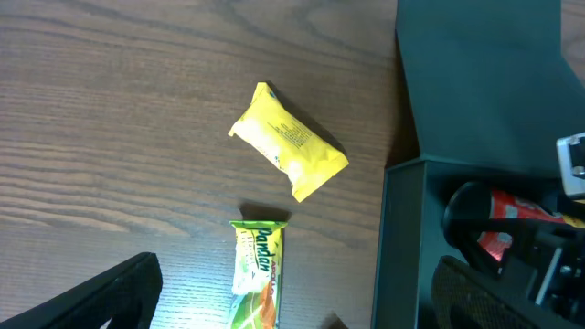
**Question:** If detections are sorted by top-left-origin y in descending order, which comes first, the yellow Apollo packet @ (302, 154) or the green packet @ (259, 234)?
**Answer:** the green packet

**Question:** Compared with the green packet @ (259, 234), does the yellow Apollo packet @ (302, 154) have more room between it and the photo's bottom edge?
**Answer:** yes

